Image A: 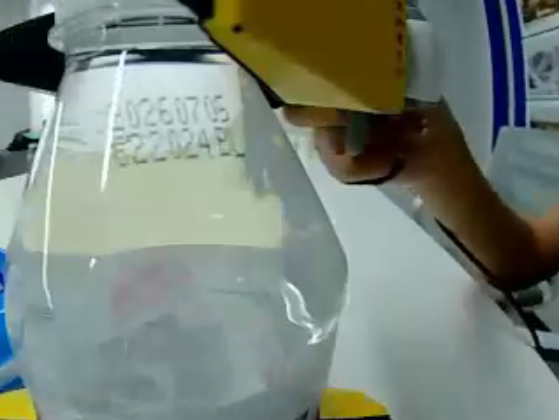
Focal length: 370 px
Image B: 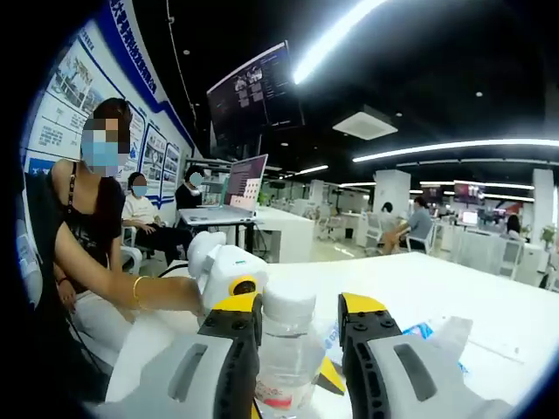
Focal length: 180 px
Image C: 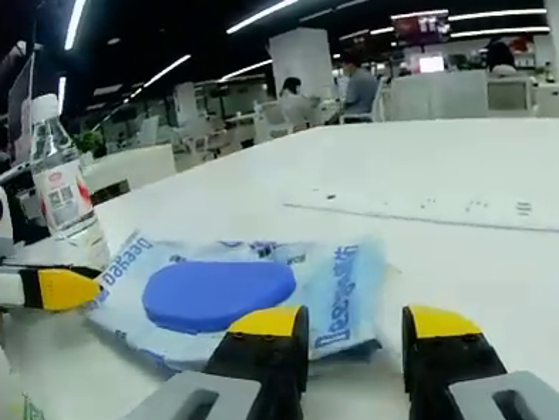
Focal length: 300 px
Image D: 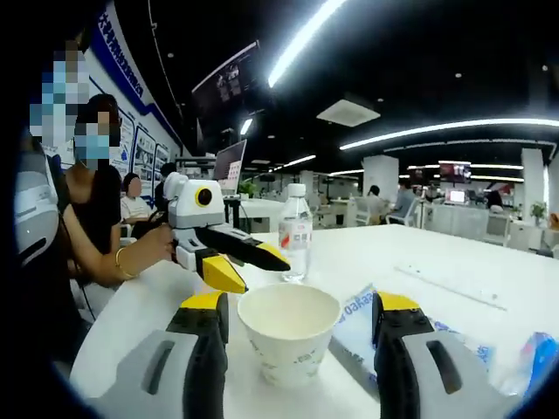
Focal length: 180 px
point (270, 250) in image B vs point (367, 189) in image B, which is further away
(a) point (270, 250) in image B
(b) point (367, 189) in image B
b
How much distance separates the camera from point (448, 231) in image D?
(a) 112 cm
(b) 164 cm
a
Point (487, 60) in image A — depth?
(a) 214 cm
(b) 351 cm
a
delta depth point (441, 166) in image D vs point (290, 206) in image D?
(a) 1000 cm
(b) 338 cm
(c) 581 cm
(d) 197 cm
d
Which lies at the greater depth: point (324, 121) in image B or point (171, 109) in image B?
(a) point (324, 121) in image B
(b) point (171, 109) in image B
a
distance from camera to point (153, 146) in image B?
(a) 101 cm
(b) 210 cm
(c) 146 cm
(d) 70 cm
b
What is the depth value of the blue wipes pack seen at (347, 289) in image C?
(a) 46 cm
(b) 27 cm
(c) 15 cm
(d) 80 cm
c
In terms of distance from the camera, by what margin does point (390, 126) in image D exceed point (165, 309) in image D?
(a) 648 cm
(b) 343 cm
b
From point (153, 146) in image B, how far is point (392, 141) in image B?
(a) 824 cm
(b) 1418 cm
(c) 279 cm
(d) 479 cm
d
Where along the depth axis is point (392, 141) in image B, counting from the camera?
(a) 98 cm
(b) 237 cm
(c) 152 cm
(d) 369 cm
d
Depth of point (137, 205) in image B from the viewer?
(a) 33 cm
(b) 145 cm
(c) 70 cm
b
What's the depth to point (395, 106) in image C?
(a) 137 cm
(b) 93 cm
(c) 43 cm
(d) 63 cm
a
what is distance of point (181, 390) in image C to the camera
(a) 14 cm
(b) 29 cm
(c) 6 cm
c
